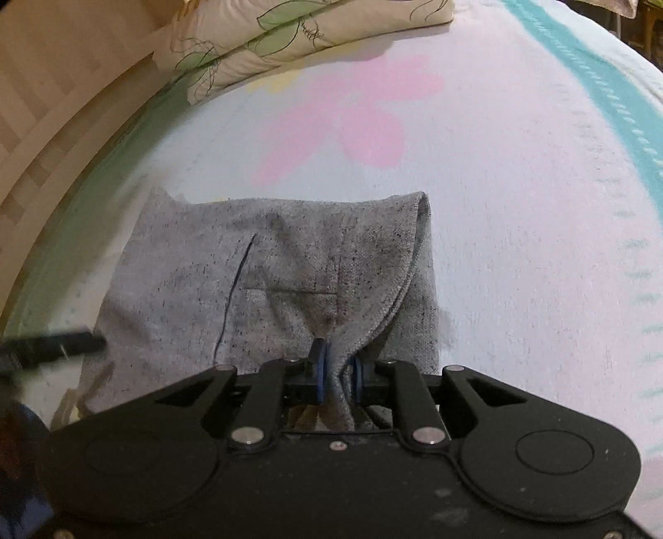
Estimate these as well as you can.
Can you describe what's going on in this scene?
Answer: A black two-jawed gripper is pinching the near edge of a folded grey cloth item lying on a bed. The bed has a pale sheet with a pink flower and a teal band, and cream fabric with a leaf pattern is folded at the far end. A curved wooden-looking panel runs along the left side.
Which of point column 156, row 396 and the grey pants near column 265, row 282 is the camera farther from?
Answer: The grey pants near column 265, row 282
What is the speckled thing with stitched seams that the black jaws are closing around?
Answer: It's a folded piece of grey fabric, probably a garment such as a pair of pants.
Which one's further back, the pale flowered bedsheet near column 517, row 207 or point column 519, row 305?
Answer: The pale flowered bedsheet near column 517, row 207
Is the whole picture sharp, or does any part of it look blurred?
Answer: Most of it is reasonably clear, but the dark object at the left edge looks blurred.
which one is more distant point column 194, row 334 or point column 497, row 125
Answer: Point column 497, row 125
